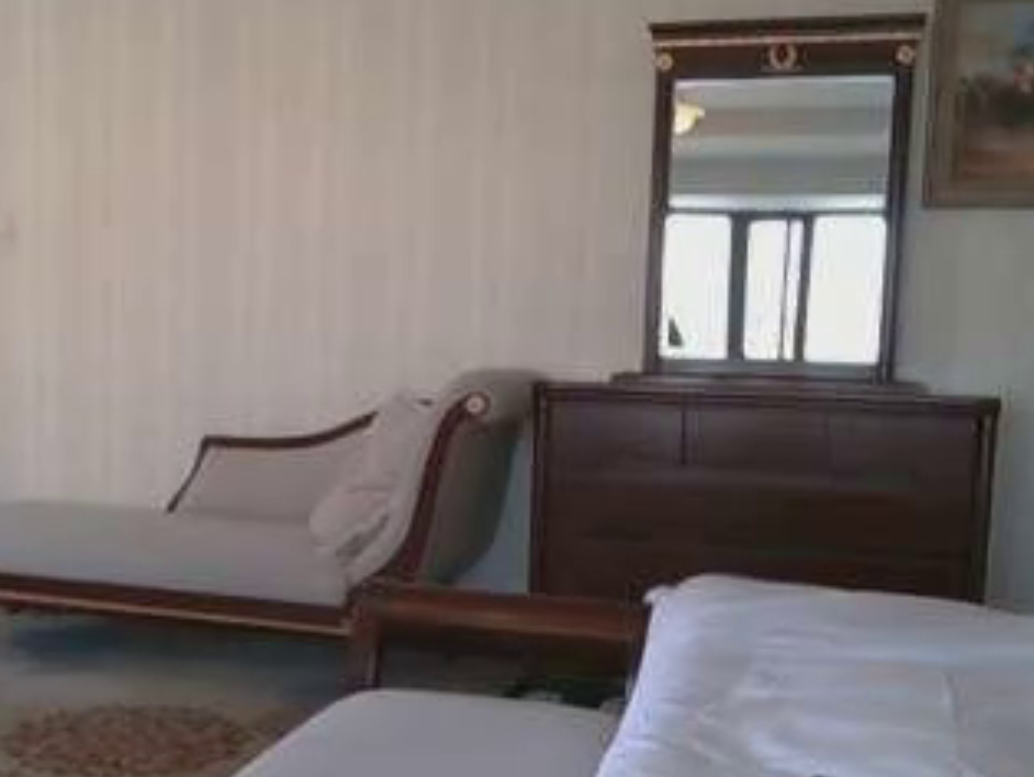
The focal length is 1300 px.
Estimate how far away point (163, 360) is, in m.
4.272
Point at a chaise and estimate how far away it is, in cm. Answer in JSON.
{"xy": [179, 541], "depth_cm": 368.1}
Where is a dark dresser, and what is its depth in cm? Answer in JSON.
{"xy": [762, 485], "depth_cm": 329.1}
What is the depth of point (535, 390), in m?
3.444
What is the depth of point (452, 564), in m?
3.547
